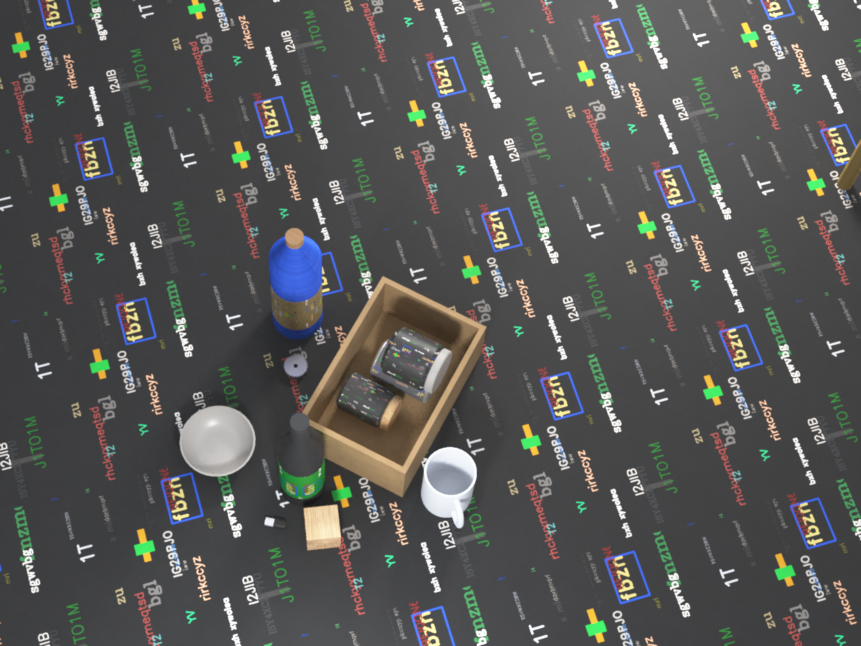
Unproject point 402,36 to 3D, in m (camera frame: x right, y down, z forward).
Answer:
(-0.055, -0.551, 3.239)

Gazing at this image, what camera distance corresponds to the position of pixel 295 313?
286.5 cm

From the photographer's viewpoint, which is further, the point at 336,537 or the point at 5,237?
the point at 5,237

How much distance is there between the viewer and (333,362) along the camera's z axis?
2.821 m

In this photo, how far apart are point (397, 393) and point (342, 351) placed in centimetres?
15.4

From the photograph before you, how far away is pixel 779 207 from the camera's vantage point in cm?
313.0

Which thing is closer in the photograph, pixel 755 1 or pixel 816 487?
pixel 816 487

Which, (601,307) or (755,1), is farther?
(755,1)

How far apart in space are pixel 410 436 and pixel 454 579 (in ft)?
0.864

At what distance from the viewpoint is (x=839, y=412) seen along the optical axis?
2.965m

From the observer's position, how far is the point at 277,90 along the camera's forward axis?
10.413 ft

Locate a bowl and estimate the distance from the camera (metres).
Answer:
(217,441), 2.875 metres

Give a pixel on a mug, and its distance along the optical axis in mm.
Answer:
[448,484], 2866 mm

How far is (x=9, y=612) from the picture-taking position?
273.8cm

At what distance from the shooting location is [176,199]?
10.059 feet

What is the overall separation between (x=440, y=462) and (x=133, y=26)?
1.064 metres

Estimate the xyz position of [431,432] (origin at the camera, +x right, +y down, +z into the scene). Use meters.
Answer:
(0.002, 0.184, 2.821)

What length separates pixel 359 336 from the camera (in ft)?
9.512

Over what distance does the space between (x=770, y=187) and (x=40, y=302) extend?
53.30 inches
